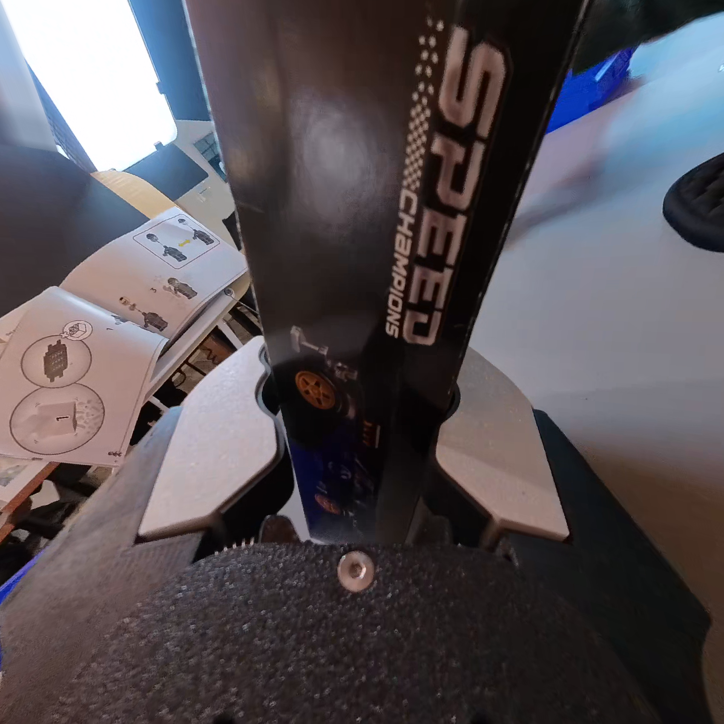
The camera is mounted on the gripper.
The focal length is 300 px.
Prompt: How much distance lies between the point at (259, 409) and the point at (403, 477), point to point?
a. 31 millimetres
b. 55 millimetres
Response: b. 55 millimetres

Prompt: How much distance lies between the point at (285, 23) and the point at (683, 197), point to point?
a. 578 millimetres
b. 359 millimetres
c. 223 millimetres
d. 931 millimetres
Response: b. 359 millimetres

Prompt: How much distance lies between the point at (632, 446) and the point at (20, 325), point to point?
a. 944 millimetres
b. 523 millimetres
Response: b. 523 millimetres

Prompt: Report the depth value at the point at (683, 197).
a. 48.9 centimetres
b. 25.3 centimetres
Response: b. 25.3 centimetres

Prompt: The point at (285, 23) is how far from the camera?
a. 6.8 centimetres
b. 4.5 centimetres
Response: b. 4.5 centimetres

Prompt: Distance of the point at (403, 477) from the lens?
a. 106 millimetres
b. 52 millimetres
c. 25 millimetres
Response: a. 106 millimetres

